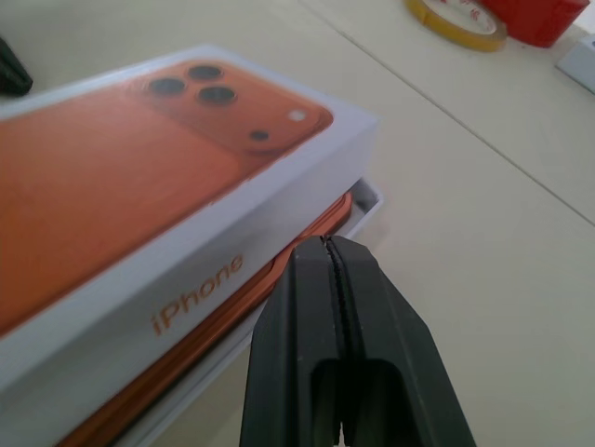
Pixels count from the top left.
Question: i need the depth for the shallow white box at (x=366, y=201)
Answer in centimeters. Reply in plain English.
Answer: The z-distance from the camera to the shallow white box at (x=366, y=201) is 17.3 cm.

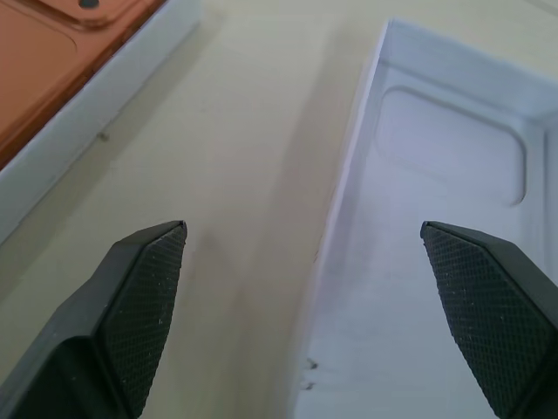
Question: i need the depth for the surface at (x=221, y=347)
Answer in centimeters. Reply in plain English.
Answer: The z-distance from the camera to the surface at (x=221, y=347) is 10.7 cm.

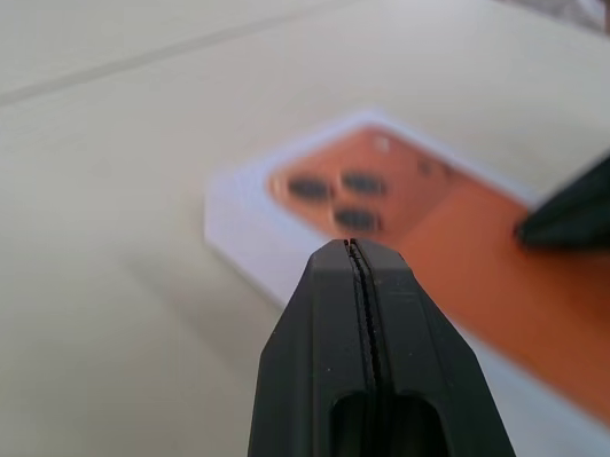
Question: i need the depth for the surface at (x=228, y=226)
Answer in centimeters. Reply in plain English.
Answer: The z-distance from the camera to the surface at (x=228, y=226) is 15.7 cm.

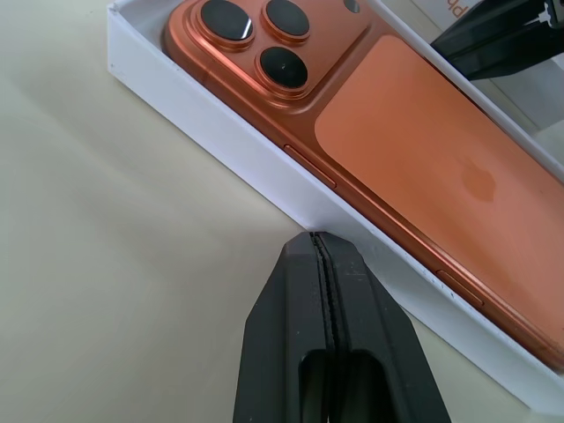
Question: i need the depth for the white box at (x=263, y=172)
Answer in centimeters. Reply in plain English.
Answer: The z-distance from the camera to the white box at (x=263, y=172) is 9.2 cm.

